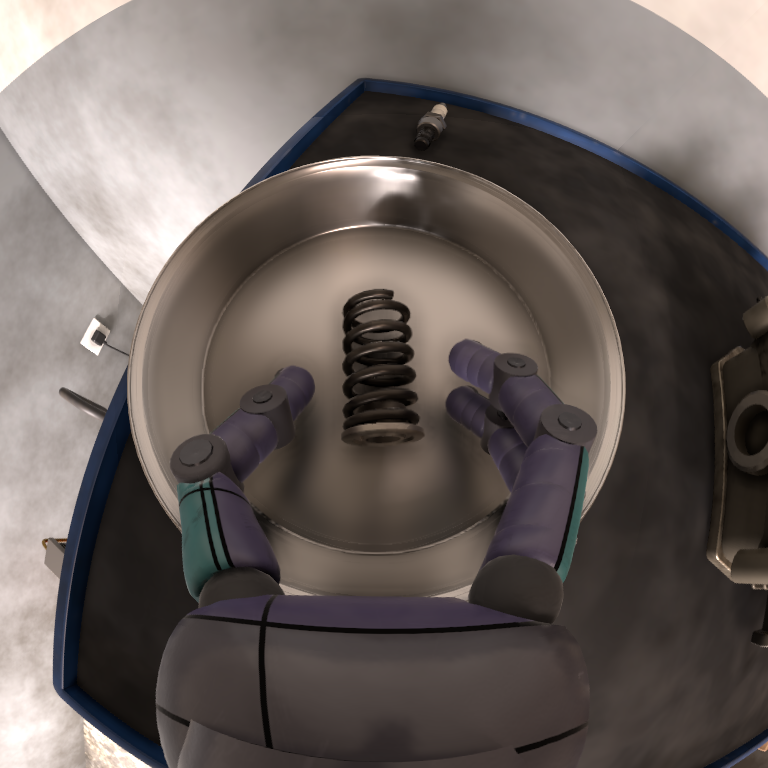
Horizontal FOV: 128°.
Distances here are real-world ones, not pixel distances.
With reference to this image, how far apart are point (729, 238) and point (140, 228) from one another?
89.2 cm

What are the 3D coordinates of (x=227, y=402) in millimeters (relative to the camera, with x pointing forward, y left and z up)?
(109, 54, -6)

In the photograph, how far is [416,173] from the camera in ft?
0.382

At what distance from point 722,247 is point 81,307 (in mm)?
1232

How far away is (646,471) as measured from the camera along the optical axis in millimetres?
116

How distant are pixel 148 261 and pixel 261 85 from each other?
0.585m

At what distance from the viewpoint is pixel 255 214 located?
11.3 centimetres

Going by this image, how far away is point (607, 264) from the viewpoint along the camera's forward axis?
15.4 centimetres

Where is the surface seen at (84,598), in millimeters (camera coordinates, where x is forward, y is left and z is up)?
(89, 133, -95)

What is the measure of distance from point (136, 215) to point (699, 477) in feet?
2.634

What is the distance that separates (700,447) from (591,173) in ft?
0.654

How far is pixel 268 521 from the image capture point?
0.314ft

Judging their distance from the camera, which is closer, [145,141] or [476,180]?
[476,180]

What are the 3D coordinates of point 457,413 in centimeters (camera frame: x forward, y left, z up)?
(9.2, -2.0, -0.8)

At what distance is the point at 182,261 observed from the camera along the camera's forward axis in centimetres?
9.7

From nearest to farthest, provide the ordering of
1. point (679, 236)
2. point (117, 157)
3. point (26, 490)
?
1. point (679, 236)
2. point (117, 157)
3. point (26, 490)

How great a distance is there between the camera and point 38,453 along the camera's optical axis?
59.3cm

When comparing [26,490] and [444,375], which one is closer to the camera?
[444,375]

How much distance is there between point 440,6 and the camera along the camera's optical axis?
0.137m

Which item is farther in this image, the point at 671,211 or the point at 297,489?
the point at 671,211

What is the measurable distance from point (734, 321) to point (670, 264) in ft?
0.233

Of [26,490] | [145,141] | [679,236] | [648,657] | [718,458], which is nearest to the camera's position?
[648,657]

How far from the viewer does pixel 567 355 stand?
0.108 meters
